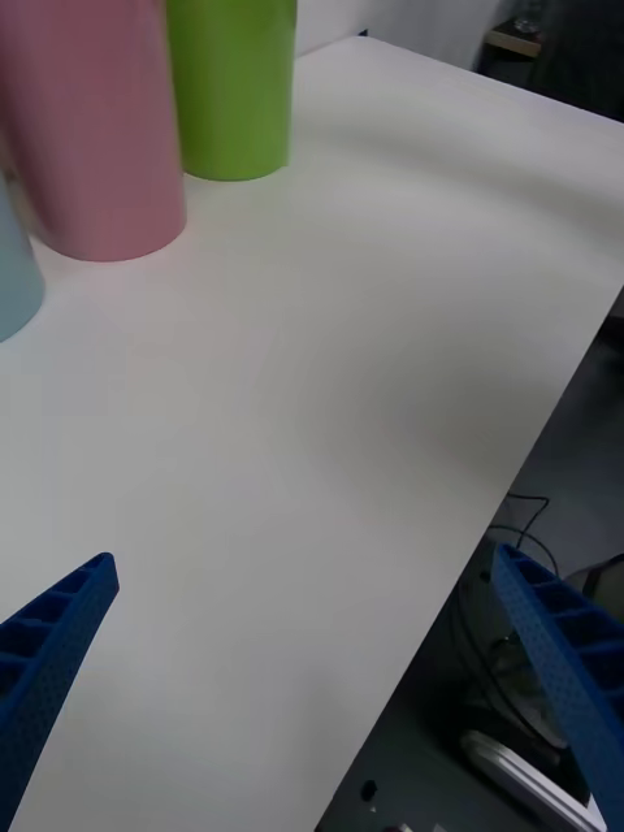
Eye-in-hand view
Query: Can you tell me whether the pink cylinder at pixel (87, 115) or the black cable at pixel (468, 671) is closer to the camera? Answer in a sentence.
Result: Between the pink cylinder at pixel (87, 115) and the black cable at pixel (468, 671), the one more in the foreground is the pink cylinder.
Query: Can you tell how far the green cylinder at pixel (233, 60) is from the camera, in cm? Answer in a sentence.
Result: From the viewpoint of this photo, the green cylinder at pixel (233, 60) is 49.0cm away.
